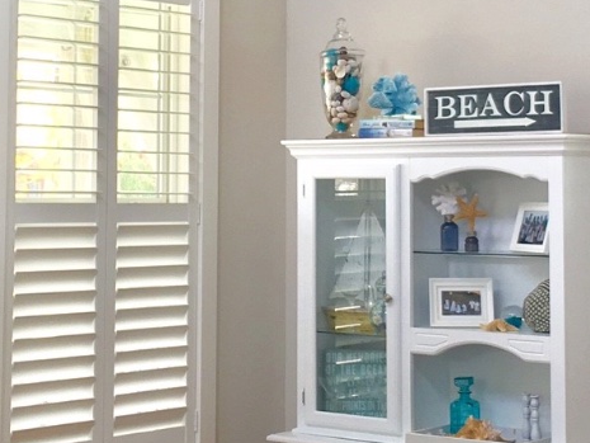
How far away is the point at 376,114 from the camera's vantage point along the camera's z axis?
412cm

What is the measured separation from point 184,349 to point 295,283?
540 millimetres

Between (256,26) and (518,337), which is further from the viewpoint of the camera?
(256,26)

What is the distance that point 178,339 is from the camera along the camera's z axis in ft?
12.9

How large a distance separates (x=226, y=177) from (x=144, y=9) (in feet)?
2.10

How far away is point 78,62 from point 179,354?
1.00m

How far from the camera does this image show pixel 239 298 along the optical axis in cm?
414

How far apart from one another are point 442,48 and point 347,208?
640 millimetres

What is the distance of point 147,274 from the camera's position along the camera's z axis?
12.5 ft

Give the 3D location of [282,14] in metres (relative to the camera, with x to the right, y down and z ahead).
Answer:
(-0.05, -0.74, 4.29)

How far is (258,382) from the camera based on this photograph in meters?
4.21

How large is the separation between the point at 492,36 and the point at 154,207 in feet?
3.96

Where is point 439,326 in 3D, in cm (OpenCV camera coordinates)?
(43, 31, 361)

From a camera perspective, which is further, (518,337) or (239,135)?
(239,135)

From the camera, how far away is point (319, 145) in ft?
12.3

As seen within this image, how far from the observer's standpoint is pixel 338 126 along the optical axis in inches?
152

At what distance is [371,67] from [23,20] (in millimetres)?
1207

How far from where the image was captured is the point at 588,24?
3613 millimetres

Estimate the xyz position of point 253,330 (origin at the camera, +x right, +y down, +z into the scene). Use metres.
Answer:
(-0.15, 0.38, 4.19)

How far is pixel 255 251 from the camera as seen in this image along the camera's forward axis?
4197mm
